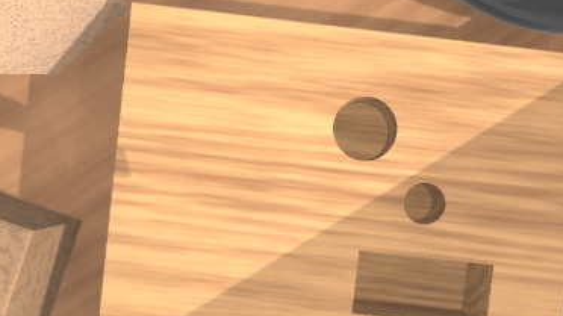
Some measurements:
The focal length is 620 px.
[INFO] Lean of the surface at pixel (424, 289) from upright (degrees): 90
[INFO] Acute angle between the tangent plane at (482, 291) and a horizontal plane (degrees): 90
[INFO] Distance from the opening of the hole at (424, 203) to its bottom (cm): 1.7
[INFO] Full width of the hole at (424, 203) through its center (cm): 1.3
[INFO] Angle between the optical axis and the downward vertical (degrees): 2
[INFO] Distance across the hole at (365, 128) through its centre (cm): 2.0
